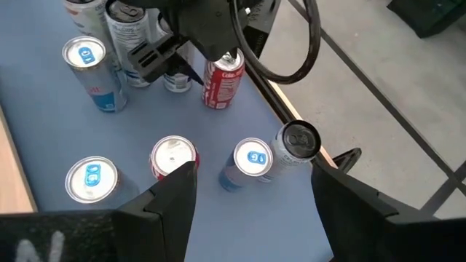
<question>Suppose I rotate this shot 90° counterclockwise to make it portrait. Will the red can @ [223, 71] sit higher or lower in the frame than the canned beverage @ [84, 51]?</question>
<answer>Higher</answer>
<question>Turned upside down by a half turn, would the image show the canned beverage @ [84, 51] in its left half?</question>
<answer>No</answer>
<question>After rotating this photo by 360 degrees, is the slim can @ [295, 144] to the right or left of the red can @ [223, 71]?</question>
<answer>Right</answer>
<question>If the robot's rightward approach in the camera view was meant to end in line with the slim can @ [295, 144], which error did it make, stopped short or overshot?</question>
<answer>Stopped short</answer>
